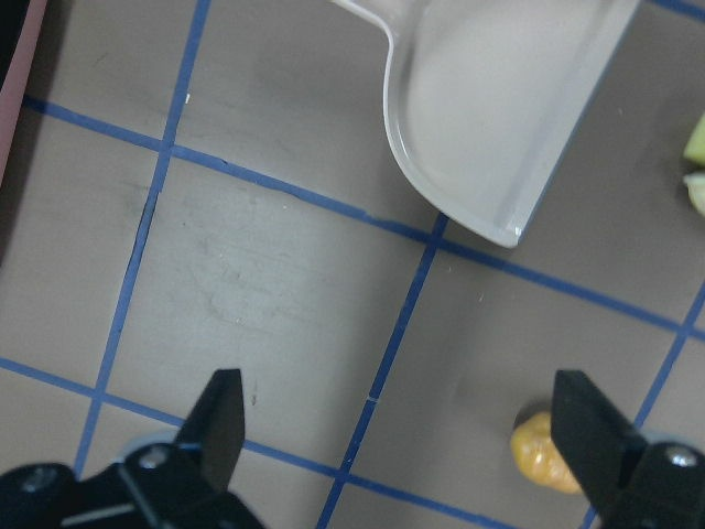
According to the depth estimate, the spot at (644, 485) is 3.6 inches from the camera.
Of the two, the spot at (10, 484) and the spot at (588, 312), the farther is the spot at (588, 312).
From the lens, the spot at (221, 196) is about 16.9 inches away.
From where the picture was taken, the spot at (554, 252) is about 17.3 inches away.
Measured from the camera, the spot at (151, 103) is 16.4 inches away.
